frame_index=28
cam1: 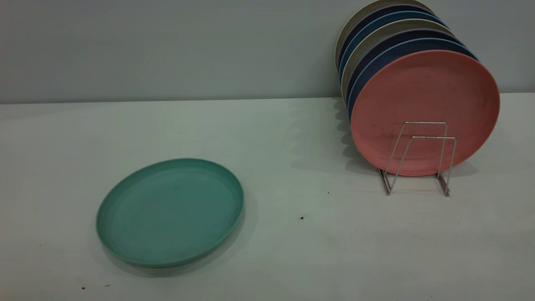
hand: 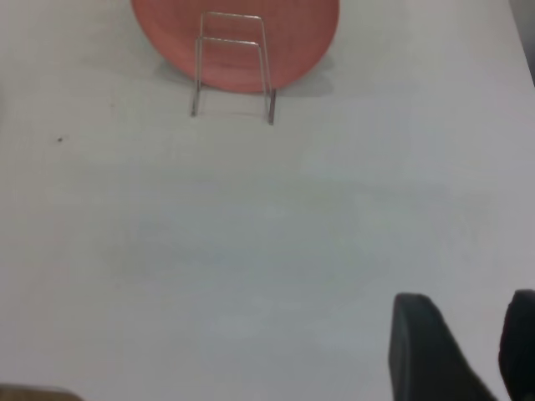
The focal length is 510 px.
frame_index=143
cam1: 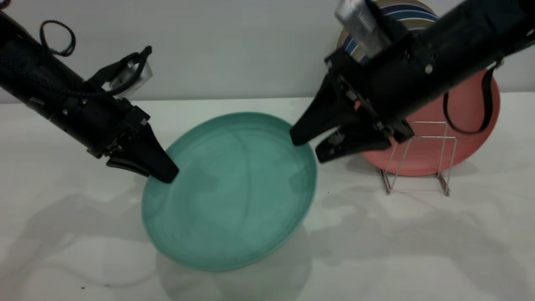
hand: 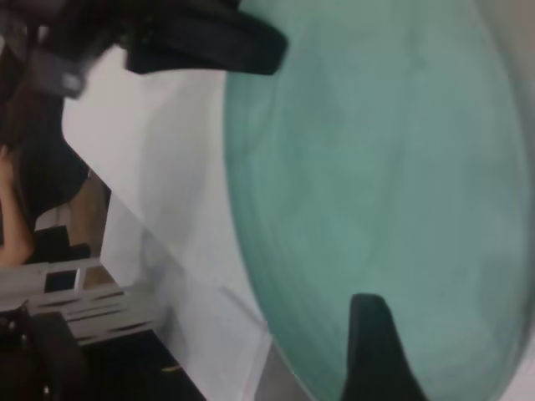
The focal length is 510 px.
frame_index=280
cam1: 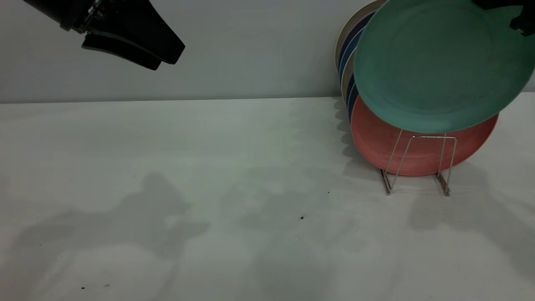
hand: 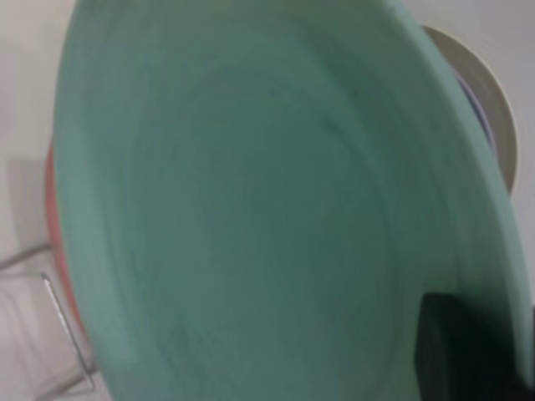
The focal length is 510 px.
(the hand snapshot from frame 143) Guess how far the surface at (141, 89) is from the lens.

22.6 inches.

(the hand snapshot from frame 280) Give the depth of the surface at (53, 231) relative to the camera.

12.9 inches.

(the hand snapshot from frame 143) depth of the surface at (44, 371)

16.3 inches.

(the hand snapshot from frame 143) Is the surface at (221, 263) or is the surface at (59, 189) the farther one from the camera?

The surface at (59, 189).

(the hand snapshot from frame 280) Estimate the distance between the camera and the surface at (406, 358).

6.0 inches.

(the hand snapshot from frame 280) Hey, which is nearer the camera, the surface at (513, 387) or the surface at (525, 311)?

The surface at (513, 387).

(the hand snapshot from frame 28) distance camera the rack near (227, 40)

21.7 inches.

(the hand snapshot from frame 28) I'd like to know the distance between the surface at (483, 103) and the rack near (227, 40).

11.5 inches.

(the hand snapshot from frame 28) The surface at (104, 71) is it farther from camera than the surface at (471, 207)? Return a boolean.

True

